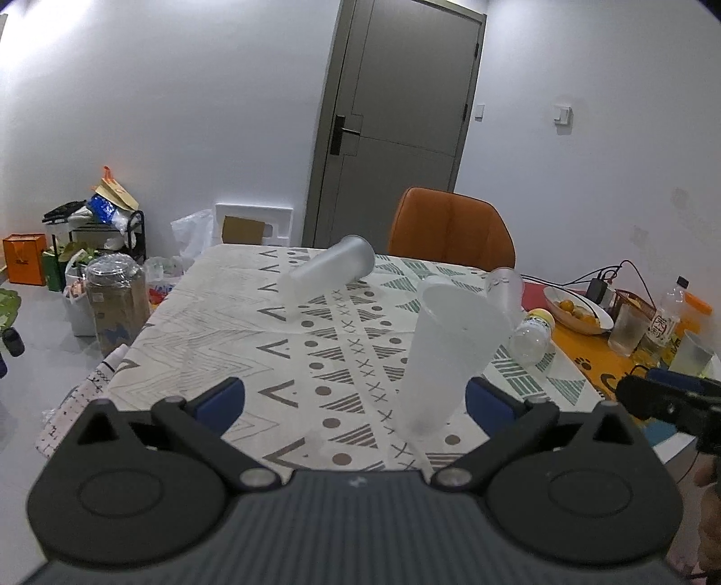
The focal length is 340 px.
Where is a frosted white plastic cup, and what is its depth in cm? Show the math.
Pixel: (349, 261)
Edge pixels: (316, 255), (334, 289)
Size in the image = sqrt((334 - 316)**2 + (289 - 255)**2) = 38 px
True size ~ 6.3 cm
Depth = focal length * true size / size in the image = 340 * 6.3 / 38 = 56.4 cm
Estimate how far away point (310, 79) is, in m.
1.525
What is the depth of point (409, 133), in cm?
177.8
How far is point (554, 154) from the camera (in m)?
1.126
